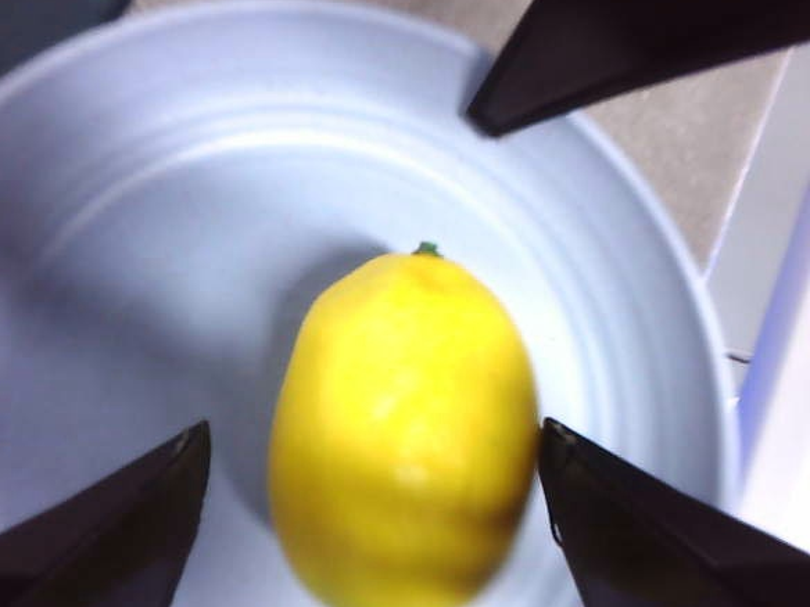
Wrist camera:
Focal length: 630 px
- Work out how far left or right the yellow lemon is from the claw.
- 0.2 inches to the right
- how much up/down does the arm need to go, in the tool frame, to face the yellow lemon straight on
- 0.4 inches up
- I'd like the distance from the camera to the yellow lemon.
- Roughly 4.5 inches
